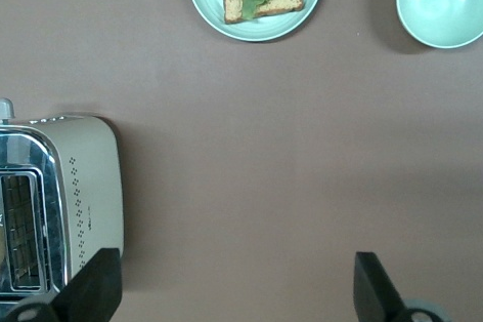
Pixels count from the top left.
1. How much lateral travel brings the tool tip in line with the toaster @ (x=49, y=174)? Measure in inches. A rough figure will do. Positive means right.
-9
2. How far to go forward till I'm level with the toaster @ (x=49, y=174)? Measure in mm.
288
